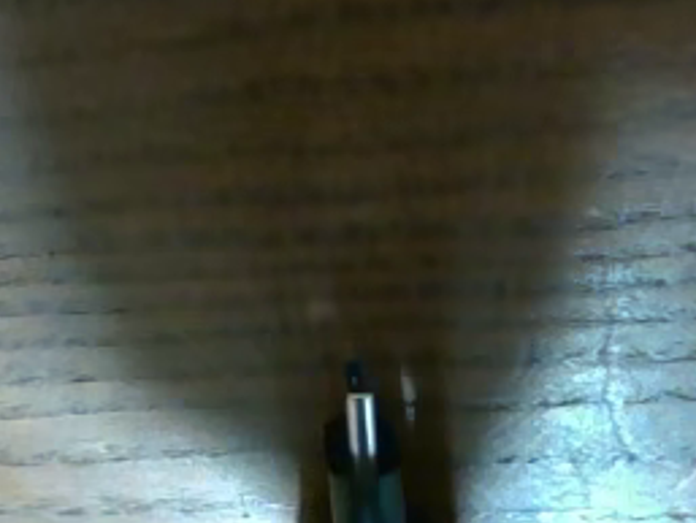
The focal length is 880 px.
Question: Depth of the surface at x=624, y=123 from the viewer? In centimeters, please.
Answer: The depth is 6.7 cm.

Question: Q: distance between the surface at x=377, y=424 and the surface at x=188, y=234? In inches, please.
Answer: Best guess: 1.0 in.

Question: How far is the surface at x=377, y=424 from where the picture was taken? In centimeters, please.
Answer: About 8.4 cm from the camera.

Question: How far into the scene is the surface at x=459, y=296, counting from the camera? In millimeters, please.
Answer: Roughly 76 mm.

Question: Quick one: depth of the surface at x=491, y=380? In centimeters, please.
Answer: Its depth is about 8.1 cm.

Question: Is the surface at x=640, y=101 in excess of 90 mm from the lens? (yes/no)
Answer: no

